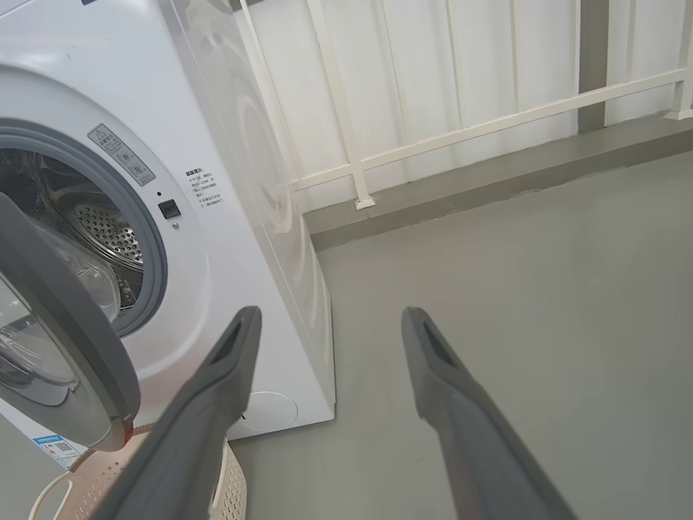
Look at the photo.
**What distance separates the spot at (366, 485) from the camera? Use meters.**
It's 0.494 meters away.

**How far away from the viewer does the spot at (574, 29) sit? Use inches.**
Somewhere near 39.0 inches.

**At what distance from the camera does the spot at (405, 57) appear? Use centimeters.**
I'd say 99.1 centimeters.

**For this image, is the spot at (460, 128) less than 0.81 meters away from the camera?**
No.

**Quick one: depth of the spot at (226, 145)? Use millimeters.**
398 millimeters, roughly.

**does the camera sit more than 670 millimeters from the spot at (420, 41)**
Yes.

